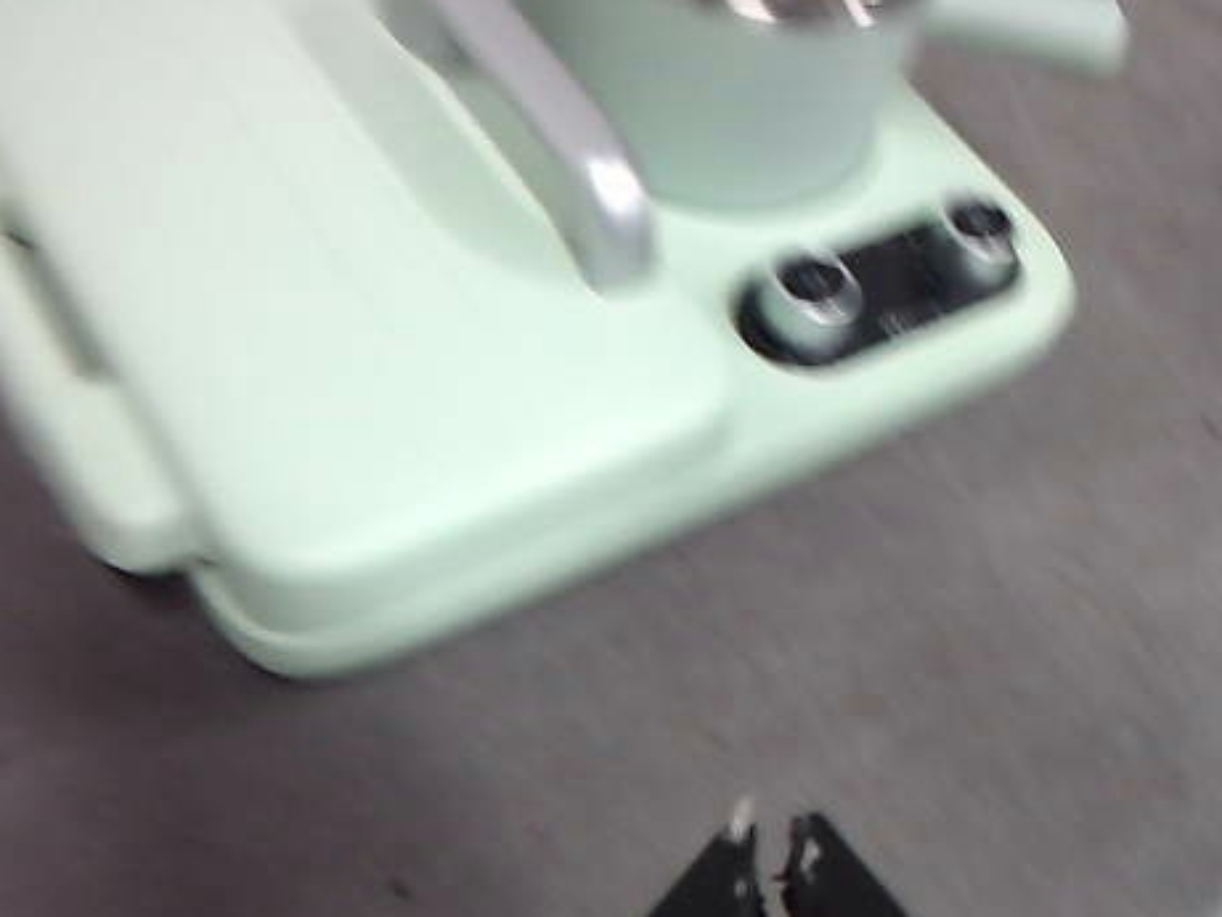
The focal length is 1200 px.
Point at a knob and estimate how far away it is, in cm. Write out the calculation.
Position in the image: (812, 300)
Endpoints: (780, 264), (843, 348)
Apparent span = sqrt((843 - 780)**2 + (348 - 264)**2) = 105 px
Real span ~ 3.8 cm
Depth = focal length * real span / apparent span = 1200 * 3.8 / 105 = 43.4 cm
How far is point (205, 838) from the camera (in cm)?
35.2
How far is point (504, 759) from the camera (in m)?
0.387
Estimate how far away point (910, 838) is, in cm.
40.6
